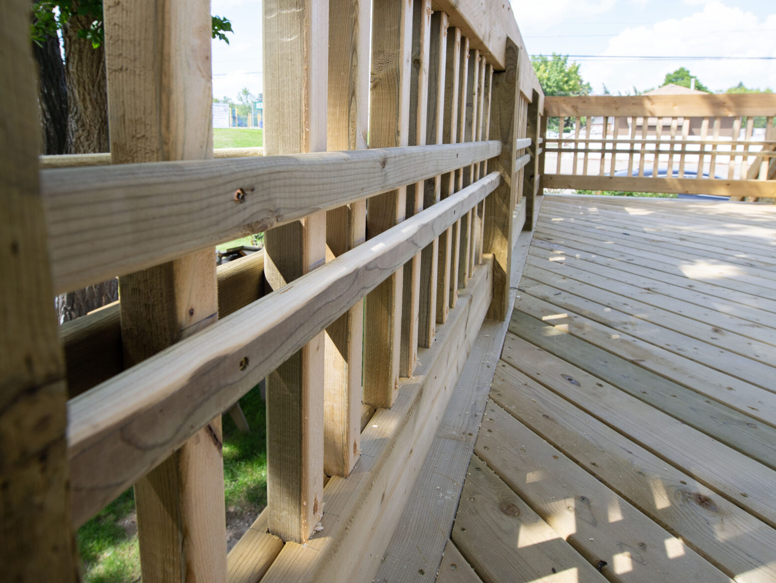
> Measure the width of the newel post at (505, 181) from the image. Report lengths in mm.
88 mm.
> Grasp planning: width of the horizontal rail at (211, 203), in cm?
8.3 cm.
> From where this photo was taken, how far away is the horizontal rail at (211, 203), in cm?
66.6 cm.
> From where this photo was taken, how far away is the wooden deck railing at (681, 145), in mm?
4748 mm.
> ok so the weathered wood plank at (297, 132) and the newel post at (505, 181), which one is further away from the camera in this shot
The newel post.
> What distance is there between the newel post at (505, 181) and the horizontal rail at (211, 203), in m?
1.558 m.
